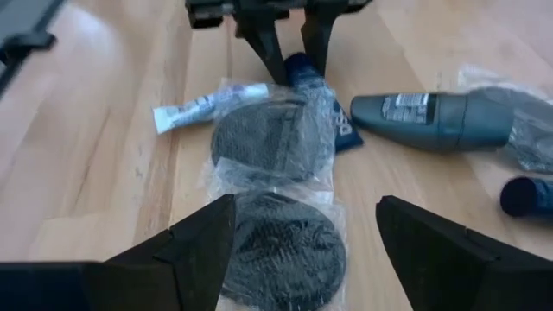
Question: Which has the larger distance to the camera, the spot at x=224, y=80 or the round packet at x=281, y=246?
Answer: The spot at x=224, y=80

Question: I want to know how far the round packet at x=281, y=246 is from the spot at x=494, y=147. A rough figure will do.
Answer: 163 millimetres

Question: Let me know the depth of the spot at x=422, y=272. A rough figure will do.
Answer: 79 millimetres

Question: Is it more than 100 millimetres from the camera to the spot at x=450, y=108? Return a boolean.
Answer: True

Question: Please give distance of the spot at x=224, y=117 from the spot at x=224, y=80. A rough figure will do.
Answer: 66 millimetres

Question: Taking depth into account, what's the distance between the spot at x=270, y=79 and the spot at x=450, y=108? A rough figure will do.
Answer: 161 millimetres

